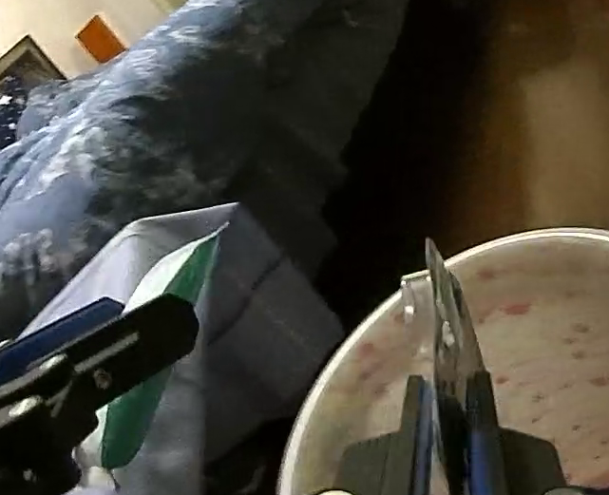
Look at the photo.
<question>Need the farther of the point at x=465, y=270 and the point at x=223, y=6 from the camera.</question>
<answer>the point at x=223, y=6</answer>
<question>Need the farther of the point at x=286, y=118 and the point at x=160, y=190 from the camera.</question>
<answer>the point at x=286, y=118</answer>
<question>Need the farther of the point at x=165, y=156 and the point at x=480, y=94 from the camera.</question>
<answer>the point at x=480, y=94</answer>
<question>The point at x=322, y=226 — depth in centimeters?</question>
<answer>101.3 centimeters</answer>
